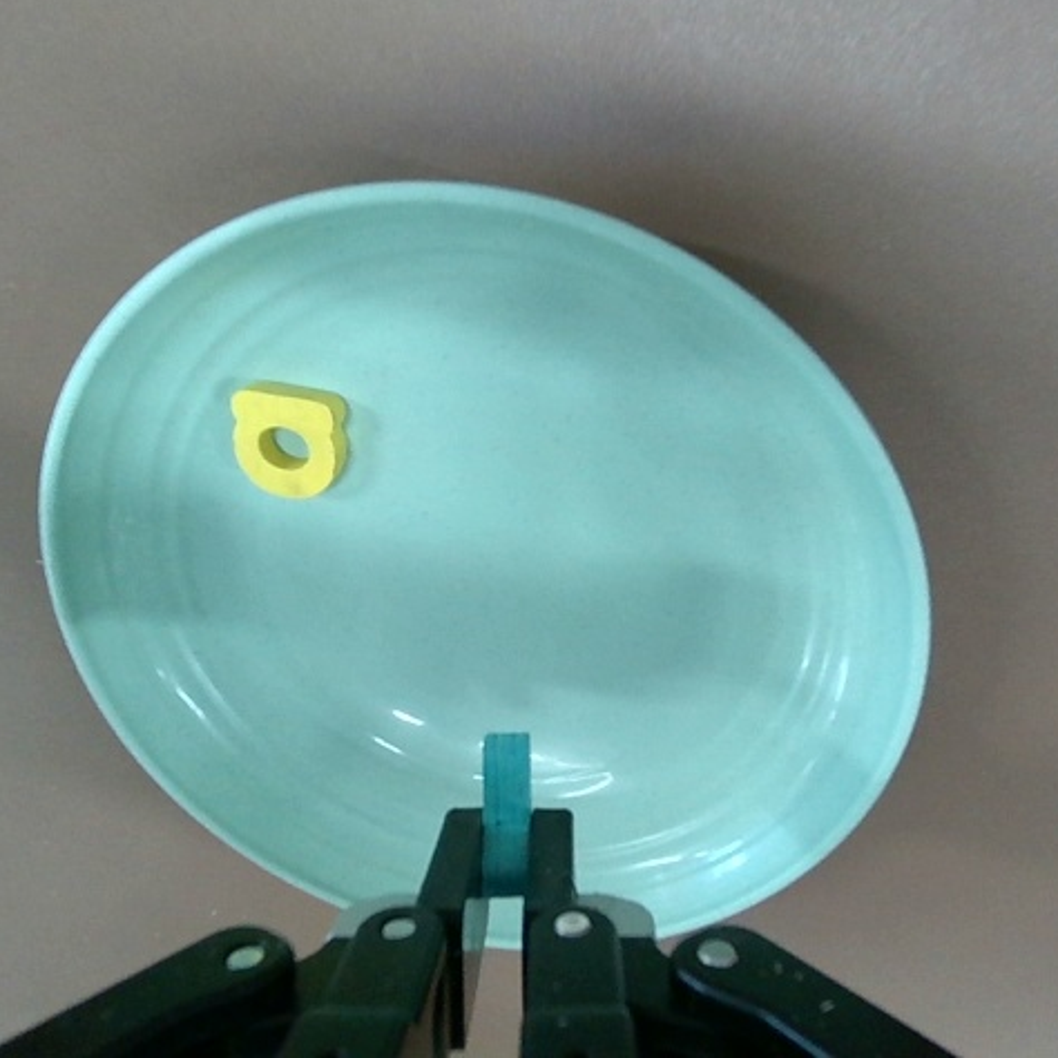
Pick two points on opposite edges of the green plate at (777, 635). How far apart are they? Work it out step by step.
Actual span: about 18.8 cm
Edge pixels: (39, 515), (927, 589)
Apparent span = sqrt((927 - 39)^2 + (589 - 515)^2) = 891 px
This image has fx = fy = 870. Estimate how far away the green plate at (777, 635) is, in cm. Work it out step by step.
Depth = focal length * actual span / apparent span = 870 * 18.8 / 891 = 18.4 cm
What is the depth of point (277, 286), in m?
0.172
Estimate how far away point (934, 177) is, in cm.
15.9
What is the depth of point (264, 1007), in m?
0.105
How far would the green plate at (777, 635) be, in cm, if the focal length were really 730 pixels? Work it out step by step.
Depth = focal length * actual span / apparent span = 730 * 18.8 / 891 = 15.4 cm
